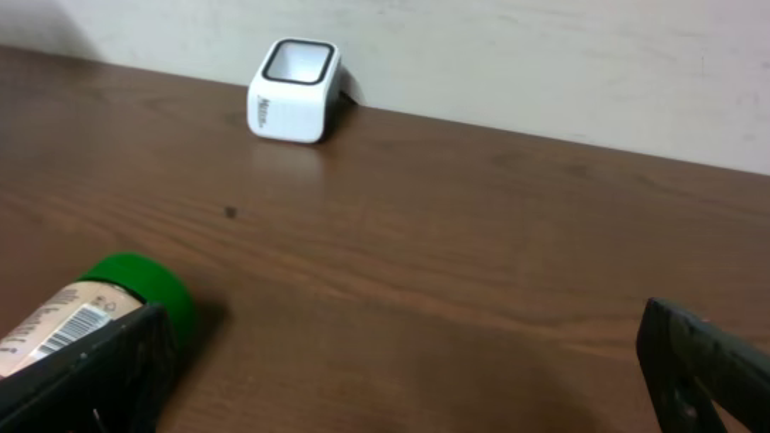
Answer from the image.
How far in front of the end effector tip, along its axis, is the barcode? No need to be exact. Tell me briefly. Answer: The approach-axis offset between the TCP and the barcode is 10 centimeters.
Is it a move to the right to line the TCP up with the barcode? (Y/N) Answer: N
